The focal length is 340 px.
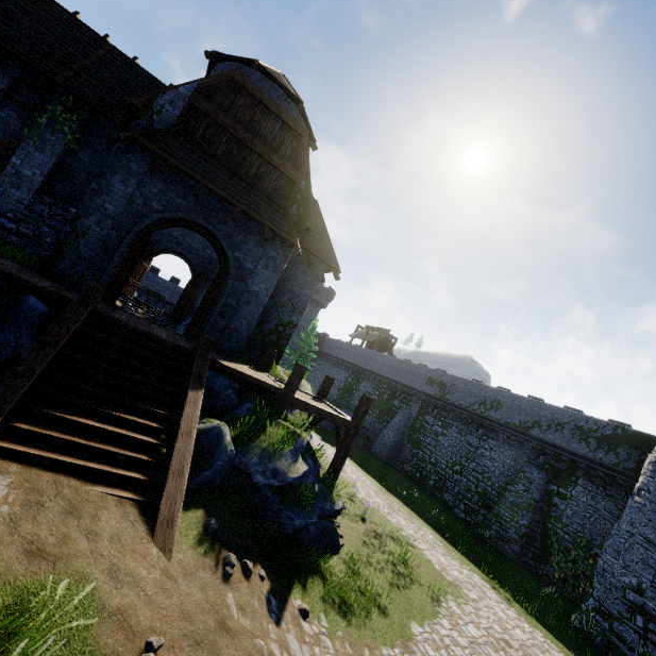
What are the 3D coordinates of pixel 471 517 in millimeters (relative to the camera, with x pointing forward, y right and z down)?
(25674, 10733, 14159)

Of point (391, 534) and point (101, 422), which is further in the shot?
point (391, 534)

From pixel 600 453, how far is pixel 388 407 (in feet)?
64.4

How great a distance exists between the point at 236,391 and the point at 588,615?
19.4 m

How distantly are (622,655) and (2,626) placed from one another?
2157 cm

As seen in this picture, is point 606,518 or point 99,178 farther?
point 606,518

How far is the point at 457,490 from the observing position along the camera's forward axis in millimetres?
27410

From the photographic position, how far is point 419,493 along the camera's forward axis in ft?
86.4

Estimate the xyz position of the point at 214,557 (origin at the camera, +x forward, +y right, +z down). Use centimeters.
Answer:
(614, -204, 411)

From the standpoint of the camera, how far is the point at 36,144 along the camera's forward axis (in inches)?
454

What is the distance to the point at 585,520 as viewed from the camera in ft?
67.0

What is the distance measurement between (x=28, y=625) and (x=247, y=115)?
44.2 feet

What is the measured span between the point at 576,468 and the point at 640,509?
5.92m

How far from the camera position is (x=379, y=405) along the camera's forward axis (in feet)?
129

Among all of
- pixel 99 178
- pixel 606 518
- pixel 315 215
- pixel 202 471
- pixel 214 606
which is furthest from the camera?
pixel 606 518

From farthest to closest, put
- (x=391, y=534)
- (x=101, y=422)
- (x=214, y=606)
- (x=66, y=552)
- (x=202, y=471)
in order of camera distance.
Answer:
1. (x=391, y=534)
2. (x=202, y=471)
3. (x=101, y=422)
4. (x=214, y=606)
5. (x=66, y=552)

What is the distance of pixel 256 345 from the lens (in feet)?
52.7

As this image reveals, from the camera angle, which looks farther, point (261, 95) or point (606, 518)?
point (606, 518)

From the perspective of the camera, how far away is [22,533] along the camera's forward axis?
4165mm

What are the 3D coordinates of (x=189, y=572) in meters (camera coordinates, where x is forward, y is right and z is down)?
(5.40, -2.18, 3.85)

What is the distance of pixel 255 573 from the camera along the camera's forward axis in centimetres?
707

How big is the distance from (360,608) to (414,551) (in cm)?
640

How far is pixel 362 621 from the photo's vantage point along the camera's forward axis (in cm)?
862
